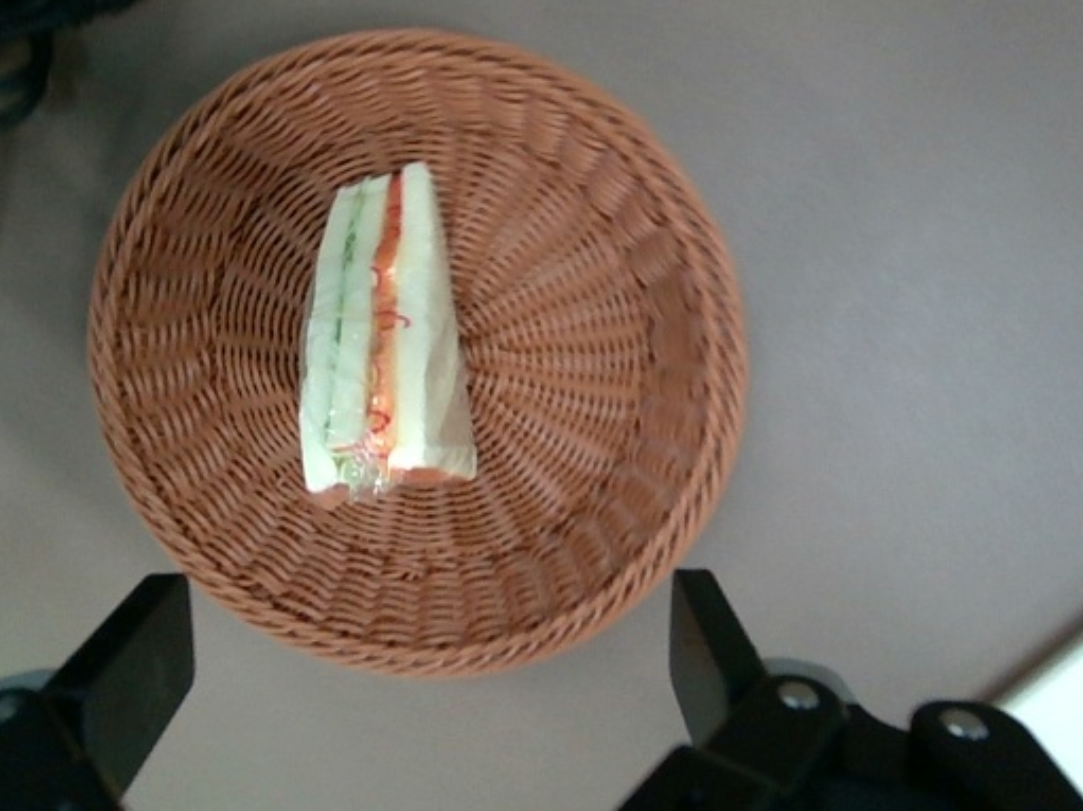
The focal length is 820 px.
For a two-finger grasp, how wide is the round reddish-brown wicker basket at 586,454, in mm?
~293 millimeters
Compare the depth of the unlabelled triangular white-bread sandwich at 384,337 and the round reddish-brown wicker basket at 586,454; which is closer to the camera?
The unlabelled triangular white-bread sandwich
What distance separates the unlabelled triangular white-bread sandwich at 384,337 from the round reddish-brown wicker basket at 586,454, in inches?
~5.2 inches
